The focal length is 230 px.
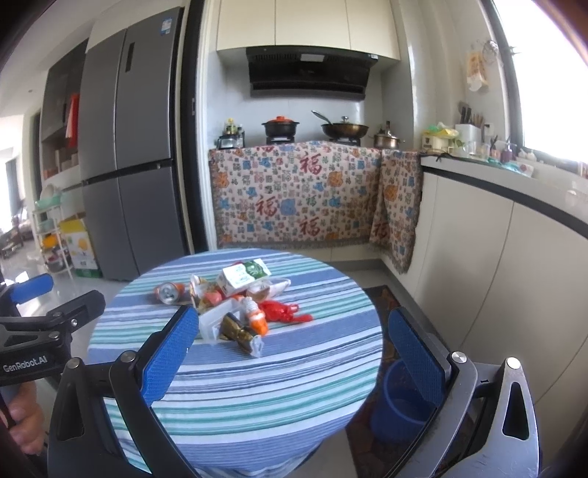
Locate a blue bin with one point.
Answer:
(400, 405)

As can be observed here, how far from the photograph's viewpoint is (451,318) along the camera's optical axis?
0.692m

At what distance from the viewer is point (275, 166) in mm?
1139

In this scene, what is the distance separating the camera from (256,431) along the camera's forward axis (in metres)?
0.218

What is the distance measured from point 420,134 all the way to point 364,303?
4.201 ft

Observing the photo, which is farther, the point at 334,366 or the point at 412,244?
the point at 412,244

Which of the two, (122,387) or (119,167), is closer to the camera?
(122,387)

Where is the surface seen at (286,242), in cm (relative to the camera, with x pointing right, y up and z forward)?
(-2.9, 1.3, 131.6)

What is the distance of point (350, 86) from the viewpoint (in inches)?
52.83

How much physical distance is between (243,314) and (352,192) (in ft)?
3.342

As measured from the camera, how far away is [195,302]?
0.438m

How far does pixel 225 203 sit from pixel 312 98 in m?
1.104

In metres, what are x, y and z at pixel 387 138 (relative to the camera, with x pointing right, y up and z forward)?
(0.563, 0.616, 1.129)

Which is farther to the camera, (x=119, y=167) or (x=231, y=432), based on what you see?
(x=119, y=167)

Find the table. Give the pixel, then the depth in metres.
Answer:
[257,397], 0.268 metres

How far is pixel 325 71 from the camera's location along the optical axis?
4.181 ft

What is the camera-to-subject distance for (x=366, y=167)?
1.154m

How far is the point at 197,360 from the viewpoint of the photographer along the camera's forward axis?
0.323m

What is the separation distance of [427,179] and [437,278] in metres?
0.433
